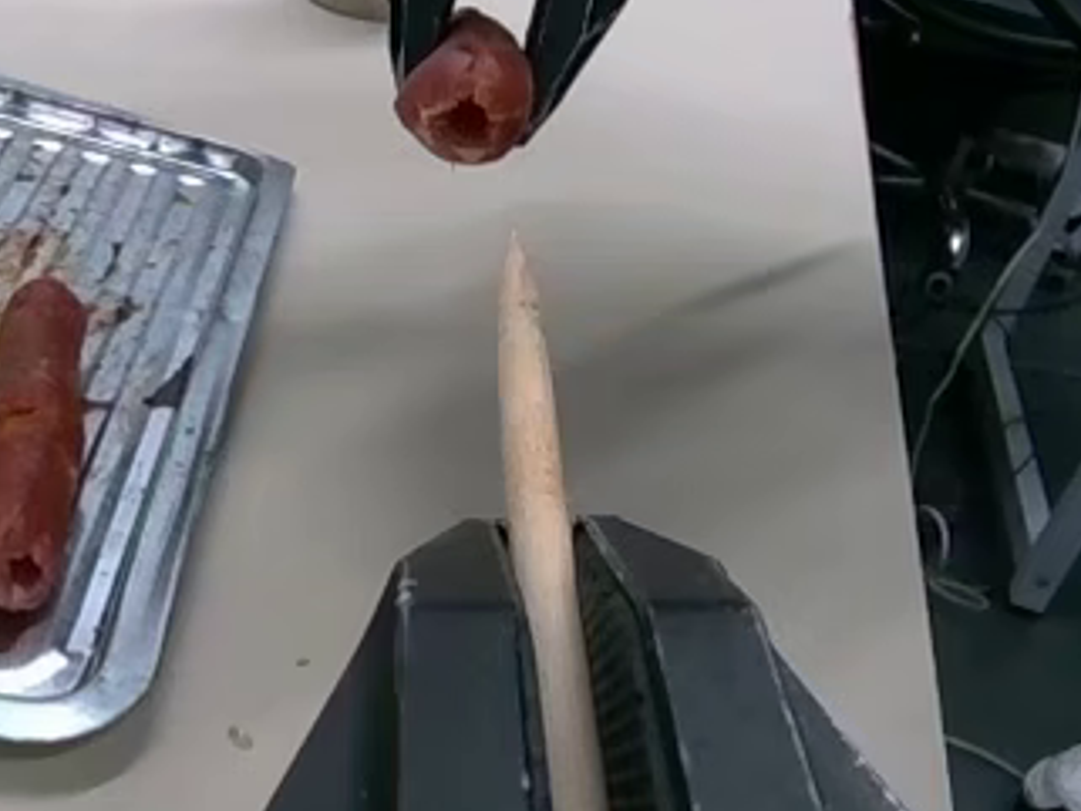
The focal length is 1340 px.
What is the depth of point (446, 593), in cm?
8.0
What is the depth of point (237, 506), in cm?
23.5
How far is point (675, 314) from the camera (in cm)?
34.2
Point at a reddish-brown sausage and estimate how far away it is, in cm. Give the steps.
Location: (463, 106)
Endpoints: (429, 150), (517, 43)
Size in pixels = √((517 - 429)² + (150 - 43)²) = 139 px
Actual size ≈ 2.4 cm
Distance = focal length · actual size / size in pixels = 1340 · 2.4 / 139 = 23.1 cm
